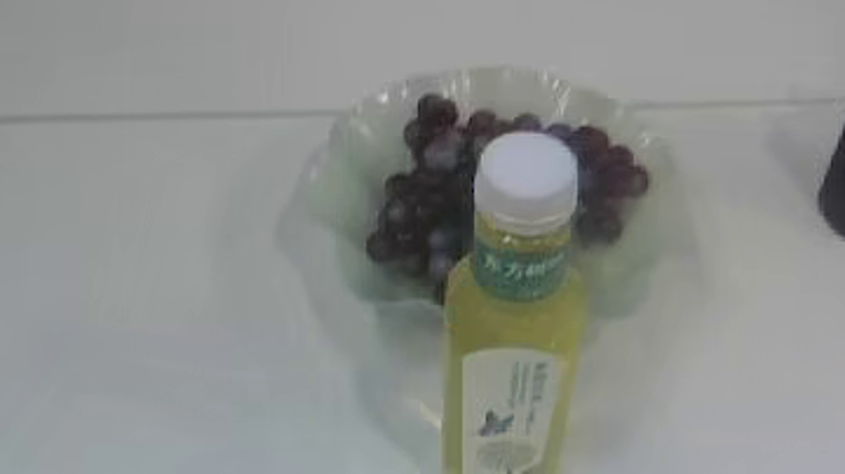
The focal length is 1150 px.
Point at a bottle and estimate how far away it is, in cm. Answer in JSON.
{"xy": [515, 296], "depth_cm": 47.8}
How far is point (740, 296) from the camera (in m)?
0.69
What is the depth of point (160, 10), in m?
0.81
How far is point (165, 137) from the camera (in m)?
0.74
